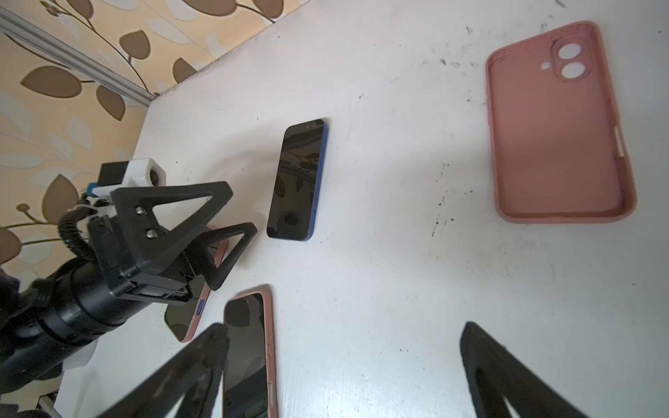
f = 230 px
The TCP must translate sideways to align with the empty pink silicone phone case at (554, 138), by 16.3 centimeters right.
The fingertips would draw level with the empty pink silicone phone case at (554, 138) after a forward move of 11.7 centimeters.
From the hand camera's perspective, the empty pink silicone phone case at (554, 138) is offset from the gripper centerline by 4.9 centimeters up.
